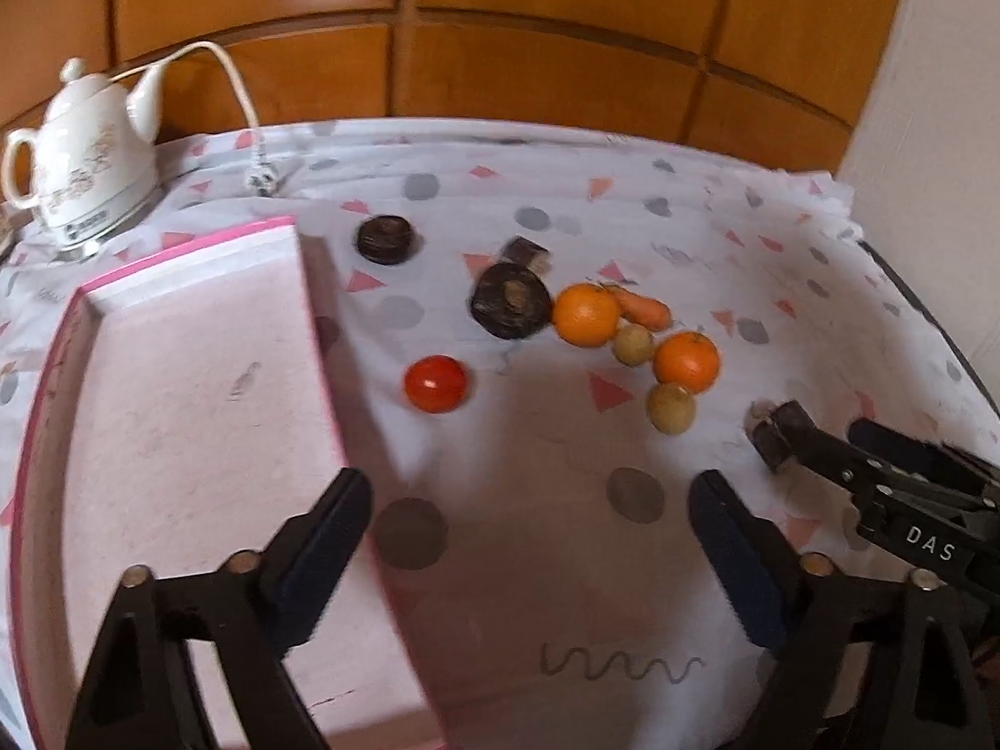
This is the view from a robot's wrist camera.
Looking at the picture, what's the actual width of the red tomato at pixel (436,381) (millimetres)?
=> Approx. 30 mm.
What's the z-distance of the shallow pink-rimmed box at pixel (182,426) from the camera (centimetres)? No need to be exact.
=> Approx. 16 cm.
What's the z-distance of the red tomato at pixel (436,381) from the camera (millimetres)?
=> Approx. 196 mm.
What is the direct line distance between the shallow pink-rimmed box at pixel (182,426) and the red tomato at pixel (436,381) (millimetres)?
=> Approx. 139 mm.
